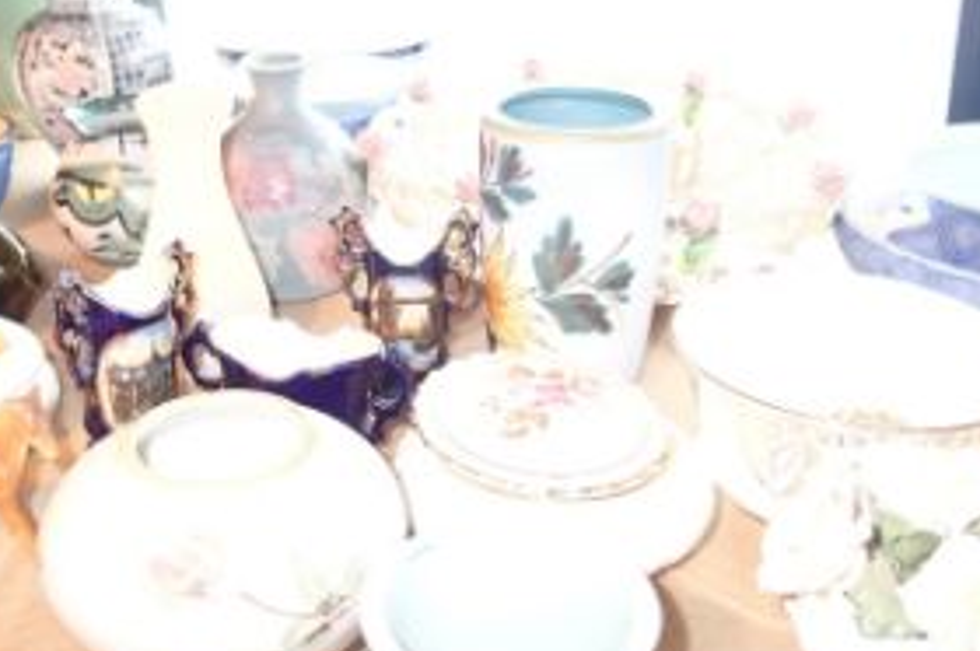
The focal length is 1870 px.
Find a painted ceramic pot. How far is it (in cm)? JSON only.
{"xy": [218, 544], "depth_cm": 70.0}
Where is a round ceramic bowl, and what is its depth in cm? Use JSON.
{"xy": [845, 376], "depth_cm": 87.6}
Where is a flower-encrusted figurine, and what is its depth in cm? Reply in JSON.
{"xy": [918, 603], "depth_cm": 66.5}
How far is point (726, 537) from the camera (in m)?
0.808
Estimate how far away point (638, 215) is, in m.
0.865
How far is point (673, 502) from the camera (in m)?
0.776
